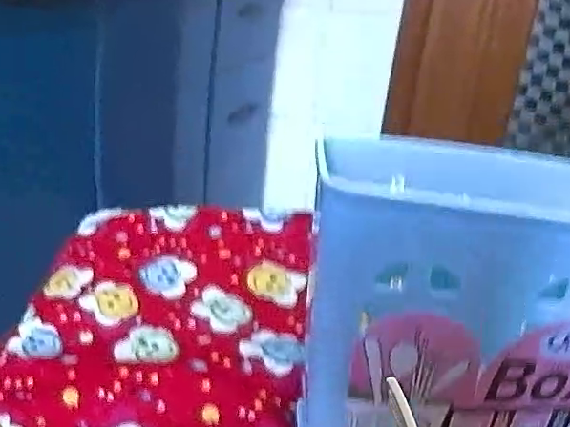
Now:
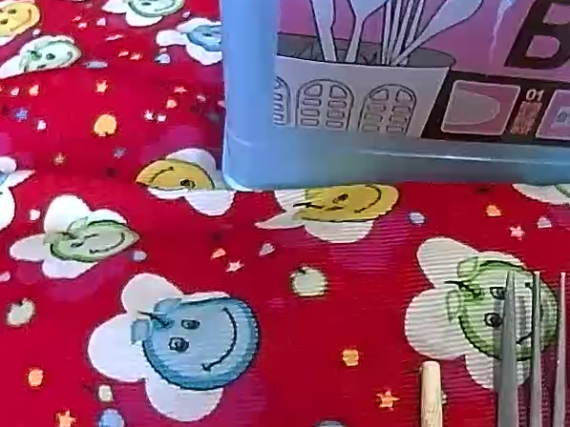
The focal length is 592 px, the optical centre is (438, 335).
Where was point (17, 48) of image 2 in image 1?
[125, 332]
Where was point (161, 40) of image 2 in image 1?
[243, 350]
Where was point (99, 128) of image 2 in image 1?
[207, 416]
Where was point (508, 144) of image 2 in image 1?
out of view
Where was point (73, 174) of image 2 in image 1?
out of view
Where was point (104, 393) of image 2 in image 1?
out of view
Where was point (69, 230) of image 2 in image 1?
out of view
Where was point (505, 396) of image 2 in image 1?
out of view
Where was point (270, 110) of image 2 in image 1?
out of view
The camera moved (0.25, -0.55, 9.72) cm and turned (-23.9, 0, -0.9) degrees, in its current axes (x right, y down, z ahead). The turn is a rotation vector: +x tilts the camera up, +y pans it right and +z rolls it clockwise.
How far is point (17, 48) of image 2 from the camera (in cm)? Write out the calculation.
Match in image 1: (125, 332)
Lens distortion: too large to triangulate
Estimated depth: about 18.6 cm
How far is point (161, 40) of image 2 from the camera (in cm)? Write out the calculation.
Match in image 1: (243, 350)
Lens distortion: too large to triangulate
Estimated depth: about 19.5 cm
